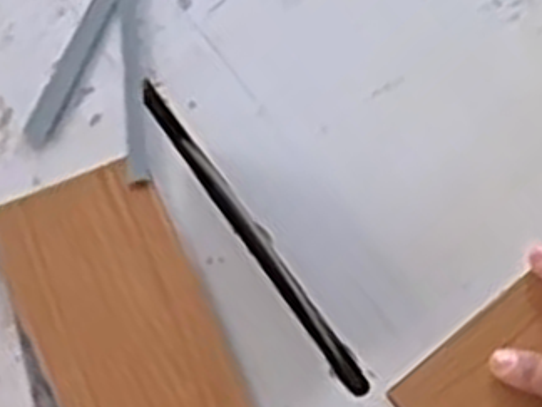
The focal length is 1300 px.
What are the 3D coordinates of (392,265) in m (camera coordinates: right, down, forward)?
(0.059, 0.030, 0.636)

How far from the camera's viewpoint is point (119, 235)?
0.655 metres

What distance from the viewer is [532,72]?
0.673m

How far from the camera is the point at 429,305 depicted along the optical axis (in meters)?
0.626

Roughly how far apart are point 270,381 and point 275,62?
169mm

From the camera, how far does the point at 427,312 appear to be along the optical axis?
62.4 cm

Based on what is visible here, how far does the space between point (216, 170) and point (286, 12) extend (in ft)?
0.315

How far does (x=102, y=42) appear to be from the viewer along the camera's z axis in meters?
0.700

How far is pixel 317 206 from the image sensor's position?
2.140ft

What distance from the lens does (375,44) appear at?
684mm

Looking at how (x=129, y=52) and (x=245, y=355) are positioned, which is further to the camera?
(x=129, y=52)

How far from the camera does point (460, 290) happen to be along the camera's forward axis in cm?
62.7

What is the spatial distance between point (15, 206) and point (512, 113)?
25.7 cm

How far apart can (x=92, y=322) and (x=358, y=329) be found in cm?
12.8

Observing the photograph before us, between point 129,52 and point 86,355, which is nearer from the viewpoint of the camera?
point 86,355

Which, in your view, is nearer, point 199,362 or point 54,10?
point 199,362

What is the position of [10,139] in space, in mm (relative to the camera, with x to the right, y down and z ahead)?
(-134, -33, 682)

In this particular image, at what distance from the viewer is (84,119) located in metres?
0.682

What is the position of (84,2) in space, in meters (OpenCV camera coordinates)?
(-0.101, -0.109, 0.710)

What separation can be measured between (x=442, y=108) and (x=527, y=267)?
9.9 centimetres

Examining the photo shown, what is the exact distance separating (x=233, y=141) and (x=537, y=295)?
173mm
